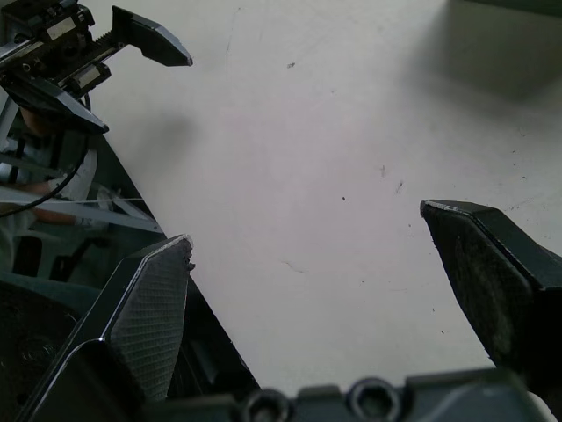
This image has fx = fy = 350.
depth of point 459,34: 6 inches.
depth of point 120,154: 12 inches.
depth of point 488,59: 6 inches.
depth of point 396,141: 6 inches.
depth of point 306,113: 8 inches.
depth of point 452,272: 4 inches.
